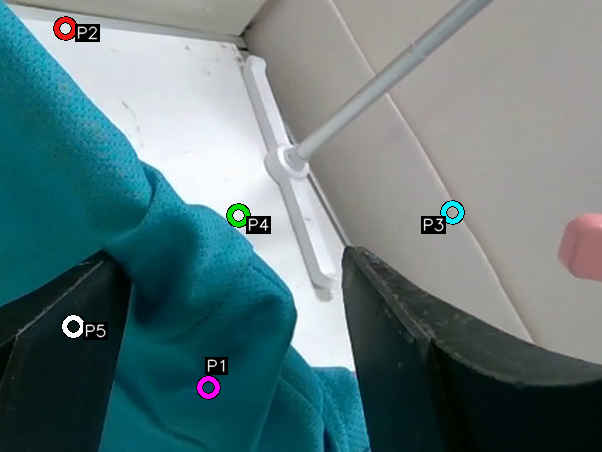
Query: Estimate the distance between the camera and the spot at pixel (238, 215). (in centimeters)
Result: 66.6 cm
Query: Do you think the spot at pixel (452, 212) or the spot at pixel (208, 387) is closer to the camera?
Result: the spot at pixel (208, 387)
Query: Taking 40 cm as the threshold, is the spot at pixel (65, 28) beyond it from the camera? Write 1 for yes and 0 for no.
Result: 1
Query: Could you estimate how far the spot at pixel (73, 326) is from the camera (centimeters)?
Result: 10.1 cm
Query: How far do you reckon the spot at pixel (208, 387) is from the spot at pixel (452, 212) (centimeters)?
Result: 65.2 cm
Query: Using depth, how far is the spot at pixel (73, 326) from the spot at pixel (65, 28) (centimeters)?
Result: 60.7 cm
